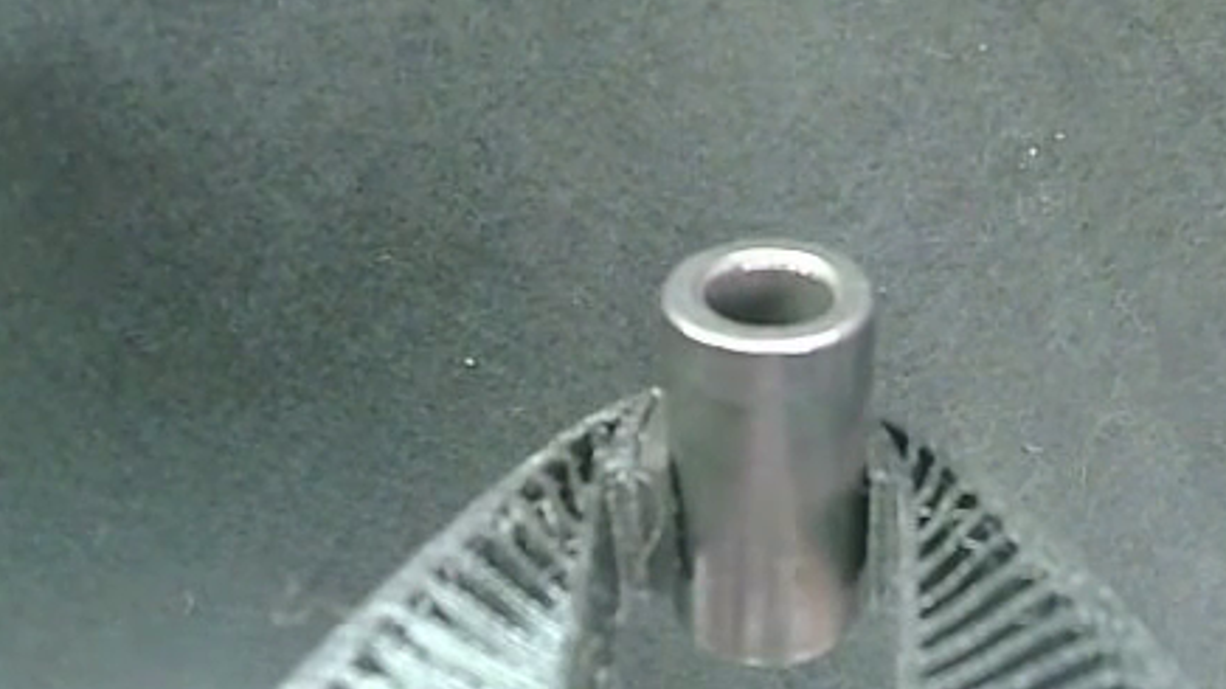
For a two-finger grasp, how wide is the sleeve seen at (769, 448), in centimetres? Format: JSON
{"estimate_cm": 1.9}
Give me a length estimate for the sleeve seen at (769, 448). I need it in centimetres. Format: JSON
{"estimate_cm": 4.3}
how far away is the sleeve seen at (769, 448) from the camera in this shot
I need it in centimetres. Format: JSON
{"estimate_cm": 12.0}
